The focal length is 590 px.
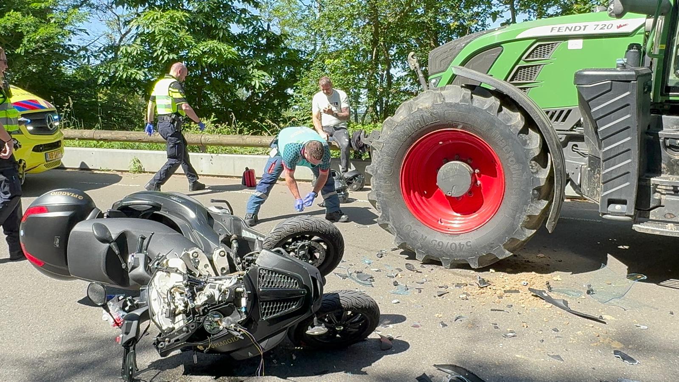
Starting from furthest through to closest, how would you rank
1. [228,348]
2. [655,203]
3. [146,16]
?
[146,16] → [655,203] → [228,348]

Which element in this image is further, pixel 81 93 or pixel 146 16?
pixel 81 93

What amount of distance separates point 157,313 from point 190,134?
8.35 metres

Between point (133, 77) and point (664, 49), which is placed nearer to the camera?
point (664, 49)

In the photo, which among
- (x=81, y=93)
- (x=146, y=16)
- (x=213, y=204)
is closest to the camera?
(x=213, y=204)

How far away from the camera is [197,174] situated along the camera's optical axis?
9.73 metres

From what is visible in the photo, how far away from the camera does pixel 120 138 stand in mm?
11484

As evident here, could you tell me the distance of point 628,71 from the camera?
14.5ft

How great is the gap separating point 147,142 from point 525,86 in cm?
781

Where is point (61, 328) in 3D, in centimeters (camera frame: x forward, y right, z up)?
(414, -193, -96)

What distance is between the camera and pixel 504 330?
406 centimetres

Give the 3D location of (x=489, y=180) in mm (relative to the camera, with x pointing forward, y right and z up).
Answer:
(5465, 1382, 99)

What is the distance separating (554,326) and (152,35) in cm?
1280

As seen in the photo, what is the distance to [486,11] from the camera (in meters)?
14.1

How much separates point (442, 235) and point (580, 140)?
1.56m

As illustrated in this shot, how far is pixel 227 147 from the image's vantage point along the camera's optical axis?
38.2 ft

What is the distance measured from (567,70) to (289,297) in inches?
147

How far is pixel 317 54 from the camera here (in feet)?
46.3

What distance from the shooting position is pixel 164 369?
3.52 metres

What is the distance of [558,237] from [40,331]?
16.3 ft

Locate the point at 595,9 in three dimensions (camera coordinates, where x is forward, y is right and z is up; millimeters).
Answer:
(5848, 2518, 1788)

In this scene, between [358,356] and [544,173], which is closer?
[358,356]

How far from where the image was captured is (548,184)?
4.98m
